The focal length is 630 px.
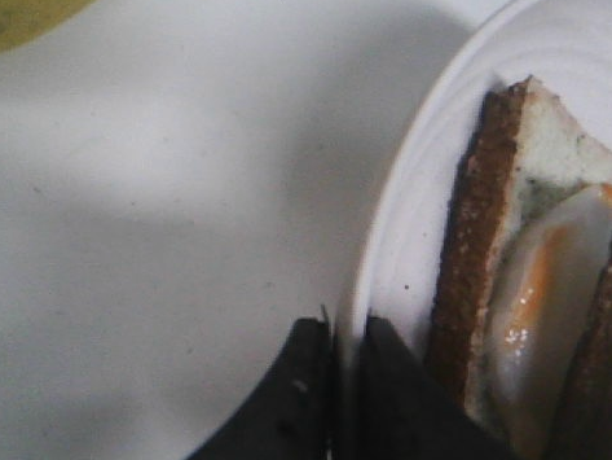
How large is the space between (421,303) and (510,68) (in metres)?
0.07

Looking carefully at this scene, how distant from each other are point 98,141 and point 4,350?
0.176 feet

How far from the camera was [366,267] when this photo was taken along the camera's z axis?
4.49 inches

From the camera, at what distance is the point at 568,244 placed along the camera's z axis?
0.14 meters

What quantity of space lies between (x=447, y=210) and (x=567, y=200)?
0.03m

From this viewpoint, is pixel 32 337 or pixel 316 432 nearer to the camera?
pixel 316 432

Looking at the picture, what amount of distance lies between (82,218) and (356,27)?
0.400 feet

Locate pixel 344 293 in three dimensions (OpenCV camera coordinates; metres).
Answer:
(0.007, 0.012, 0.116)

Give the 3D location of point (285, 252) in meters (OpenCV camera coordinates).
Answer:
(-0.006, 0.007, 0.198)

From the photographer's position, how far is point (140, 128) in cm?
17.0

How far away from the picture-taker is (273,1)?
0.665ft

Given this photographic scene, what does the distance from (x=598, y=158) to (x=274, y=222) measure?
94 mm

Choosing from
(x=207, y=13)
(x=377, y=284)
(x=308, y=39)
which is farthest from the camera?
(x=308, y=39)

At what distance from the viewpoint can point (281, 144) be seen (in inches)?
7.88

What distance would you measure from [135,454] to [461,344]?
8.5 centimetres

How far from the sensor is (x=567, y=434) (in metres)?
0.13

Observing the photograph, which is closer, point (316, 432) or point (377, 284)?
point (316, 432)

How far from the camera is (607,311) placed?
12.4 cm

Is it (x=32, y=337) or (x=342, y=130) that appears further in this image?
(x=342, y=130)

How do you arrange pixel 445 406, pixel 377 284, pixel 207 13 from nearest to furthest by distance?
pixel 445 406, pixel 377 284, pixel 207 13

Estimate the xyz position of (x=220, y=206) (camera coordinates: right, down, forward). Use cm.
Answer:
(-2.5, -0.7, 18.4)

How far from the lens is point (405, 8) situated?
0.25 metres

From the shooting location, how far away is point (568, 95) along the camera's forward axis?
0.18 meters
